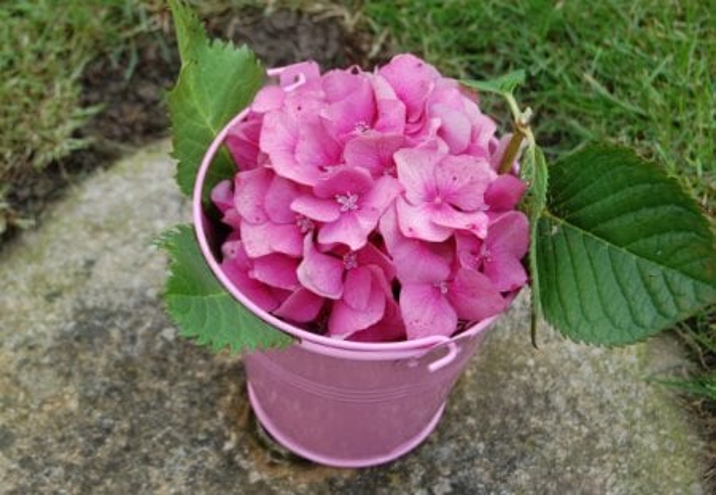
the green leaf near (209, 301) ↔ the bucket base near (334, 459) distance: 6.0 in
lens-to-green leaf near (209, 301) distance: 25.5 in
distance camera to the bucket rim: 25.8 in
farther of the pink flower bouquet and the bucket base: The bucket base
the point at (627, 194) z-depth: 25.9 in
